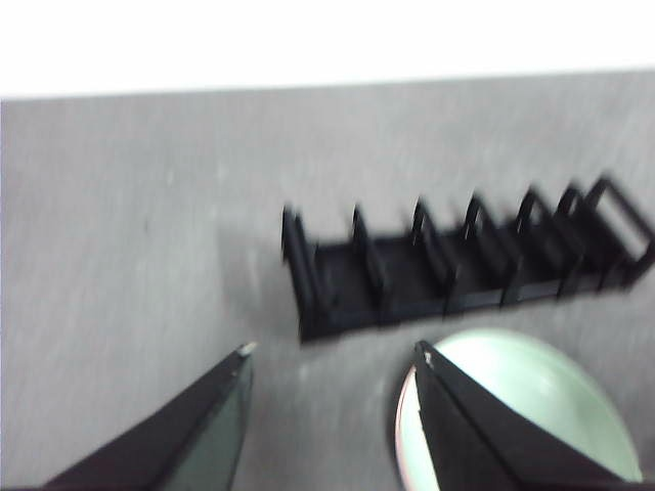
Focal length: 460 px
How far in front of the tool tip does the black dish rack at [450, 271] sit along the gripper's axis, ignoring sideways offset? I need it in cm. No need to be exact. Answer in JSON.
Answer: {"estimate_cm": 32}
The green plate at [542, 400], left or right of the fingertips, and how much? I need it in cm. No need to be exact. Answer in JSON. Count right as positive.
Answer: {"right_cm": 20}
Should the gripper go up or down in the onboard camera view so it's aimed squarely at the green plate at [542, 400]? Answer in JSON.
Answer: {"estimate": "down"}
Could you work out how far sideways the hand must move to line up with the black dish rack at [450, 271]? I need it in cm. No need to be exact. Answer in JSON. Use signs: + is right.
Answer: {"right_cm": 11}
